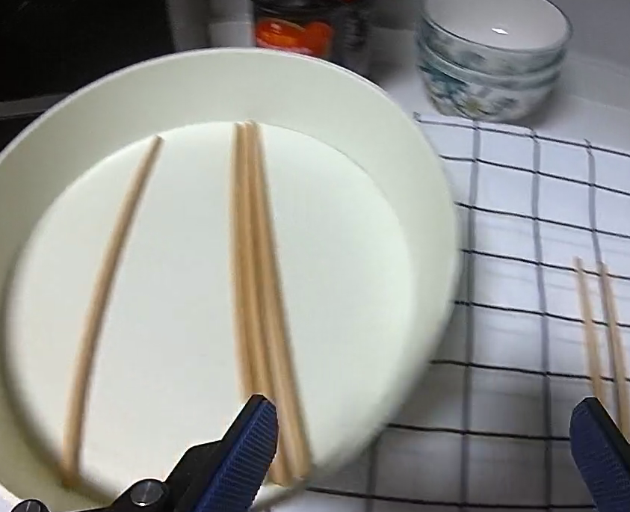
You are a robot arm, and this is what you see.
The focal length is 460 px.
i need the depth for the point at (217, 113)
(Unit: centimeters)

32.5 centimetres

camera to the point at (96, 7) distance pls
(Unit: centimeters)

33.5 centimetres

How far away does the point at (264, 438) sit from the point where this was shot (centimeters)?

10.7 centimetres

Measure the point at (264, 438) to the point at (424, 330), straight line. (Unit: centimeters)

10.1 centimetres

